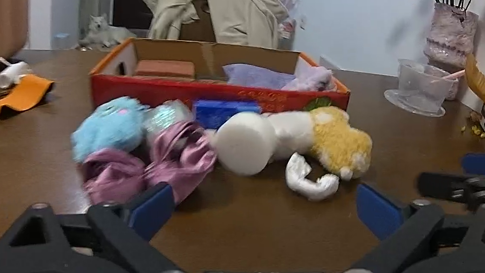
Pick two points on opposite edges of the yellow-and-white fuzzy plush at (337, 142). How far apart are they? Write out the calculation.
True size: about 8.0 cm
Opposite edges: (311, 124), (370, 165)
Apparent size = sqrt((370 - 311)^2 + (165 - 124)^2) = 72 px
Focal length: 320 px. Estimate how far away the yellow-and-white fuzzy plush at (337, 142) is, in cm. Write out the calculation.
Depth = focal length * true size / apparent size = 320 * 8.0 / 72 = 35.6 cm
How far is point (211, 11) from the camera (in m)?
1.185
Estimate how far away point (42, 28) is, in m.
2.250
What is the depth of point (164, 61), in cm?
55.0
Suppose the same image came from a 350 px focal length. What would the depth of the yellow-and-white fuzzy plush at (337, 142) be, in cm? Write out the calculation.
Depth = focal length * true size / apparent size = 350 * 8.0 / 72 = 38.9 cm
